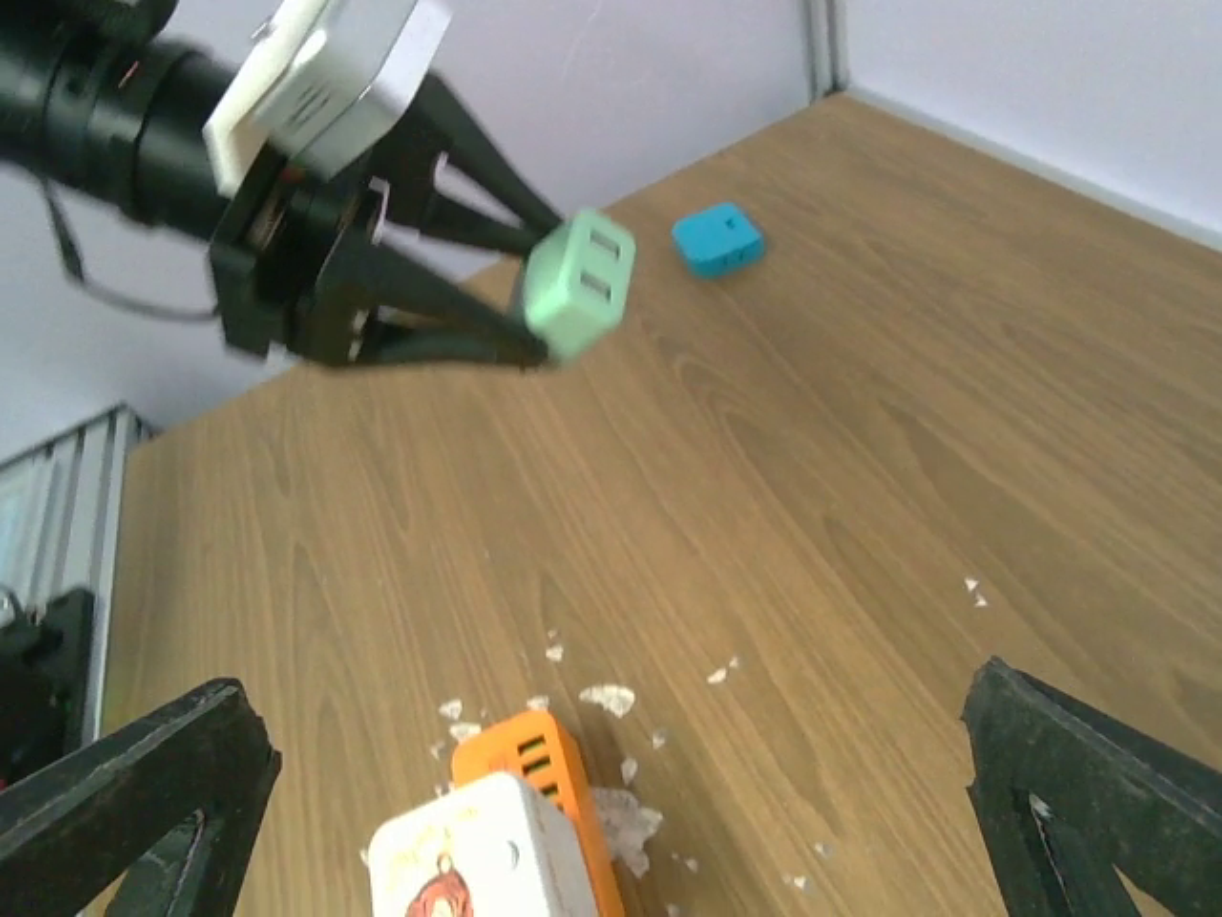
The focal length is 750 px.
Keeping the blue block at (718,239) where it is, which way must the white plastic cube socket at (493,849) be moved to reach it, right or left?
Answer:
Right.
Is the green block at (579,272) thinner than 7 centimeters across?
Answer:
Yes.
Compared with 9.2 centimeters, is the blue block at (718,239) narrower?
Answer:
Yes.
